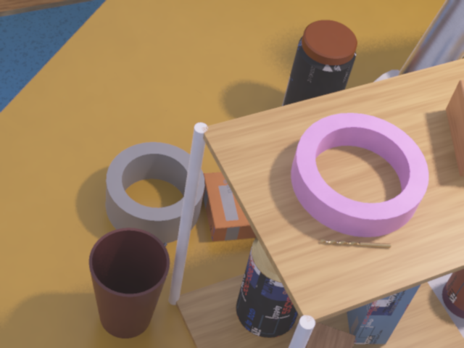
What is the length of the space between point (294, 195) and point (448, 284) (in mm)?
362

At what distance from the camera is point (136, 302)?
834 millimetres

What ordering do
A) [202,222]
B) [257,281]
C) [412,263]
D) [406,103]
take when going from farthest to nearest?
[202,222]
[257,281]
[406,103]
[412,263]

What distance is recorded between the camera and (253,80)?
116.2 centimetres

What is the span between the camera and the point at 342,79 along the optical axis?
1025mm

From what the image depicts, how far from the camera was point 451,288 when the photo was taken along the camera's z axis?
0.97m

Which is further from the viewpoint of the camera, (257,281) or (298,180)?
(257,281)

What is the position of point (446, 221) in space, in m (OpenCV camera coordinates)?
(0.170, 0.038, 0.694)

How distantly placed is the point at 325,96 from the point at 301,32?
49.0 centimetres

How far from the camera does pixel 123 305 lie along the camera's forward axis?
0.84 m

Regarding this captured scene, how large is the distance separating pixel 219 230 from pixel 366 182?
0.31 m

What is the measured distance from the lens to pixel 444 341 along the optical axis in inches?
37.42

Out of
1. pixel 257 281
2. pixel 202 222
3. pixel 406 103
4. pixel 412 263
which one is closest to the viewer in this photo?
pixel 412 263

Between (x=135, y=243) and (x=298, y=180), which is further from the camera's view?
(x=135, y=243)

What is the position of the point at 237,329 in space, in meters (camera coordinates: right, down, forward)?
(0.006, 0.164, 0.927)

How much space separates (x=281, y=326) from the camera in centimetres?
90.5

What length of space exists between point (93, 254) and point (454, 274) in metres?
0.40

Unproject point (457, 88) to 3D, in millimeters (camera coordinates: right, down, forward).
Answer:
(191, -72, 744)

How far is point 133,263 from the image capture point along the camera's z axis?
902 mm

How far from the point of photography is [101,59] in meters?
1.15

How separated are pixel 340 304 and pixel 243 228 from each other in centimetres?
36.0

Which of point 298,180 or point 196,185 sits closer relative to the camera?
point 298,180

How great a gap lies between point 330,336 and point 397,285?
24.9cm
